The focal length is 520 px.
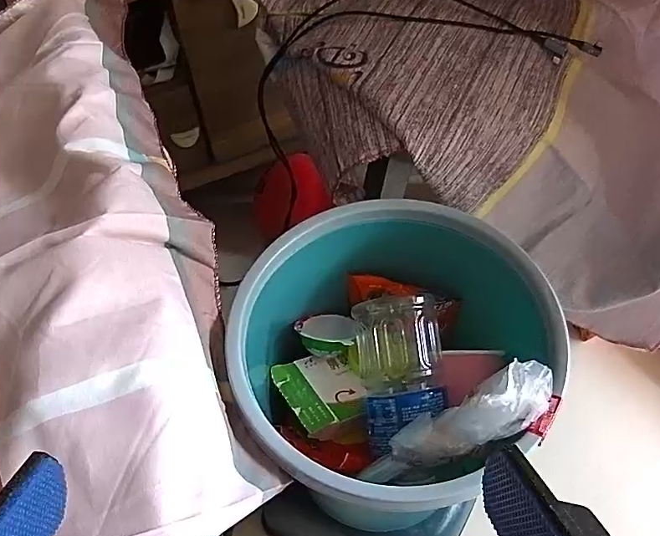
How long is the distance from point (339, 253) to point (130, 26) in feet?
1.671

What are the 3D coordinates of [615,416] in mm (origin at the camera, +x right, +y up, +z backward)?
(472, -227, -722)

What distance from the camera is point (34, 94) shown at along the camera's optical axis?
380 mm

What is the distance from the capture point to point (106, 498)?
206 millimetres

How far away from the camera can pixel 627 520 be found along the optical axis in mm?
612

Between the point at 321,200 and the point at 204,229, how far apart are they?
1.743ft

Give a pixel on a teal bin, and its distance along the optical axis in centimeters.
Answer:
(492, 273), 39.4 centimeters

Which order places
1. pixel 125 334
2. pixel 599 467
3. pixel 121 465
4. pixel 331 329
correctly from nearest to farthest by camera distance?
1. pixel 121 465
2. pixel 125 334
3. pixel 331 329
4. pixel 599 467

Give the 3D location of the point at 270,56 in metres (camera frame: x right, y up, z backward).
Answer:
(-0.066, 0.254, -0.576)

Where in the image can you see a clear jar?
(395, 337)

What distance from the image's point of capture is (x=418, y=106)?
0.424 metres

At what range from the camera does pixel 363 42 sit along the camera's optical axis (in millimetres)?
469

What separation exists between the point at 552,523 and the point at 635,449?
0.788 metres

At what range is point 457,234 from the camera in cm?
39.7

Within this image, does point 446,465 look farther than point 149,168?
No

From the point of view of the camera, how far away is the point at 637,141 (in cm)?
45.5

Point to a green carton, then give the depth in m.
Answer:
[311, 391], 0.401 m

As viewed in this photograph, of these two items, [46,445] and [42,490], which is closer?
[42,490]

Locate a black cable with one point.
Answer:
(449,16)

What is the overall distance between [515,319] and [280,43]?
40.2 cm

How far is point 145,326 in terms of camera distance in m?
0.267

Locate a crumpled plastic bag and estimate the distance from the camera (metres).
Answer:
(474, 416), 0.278 metres
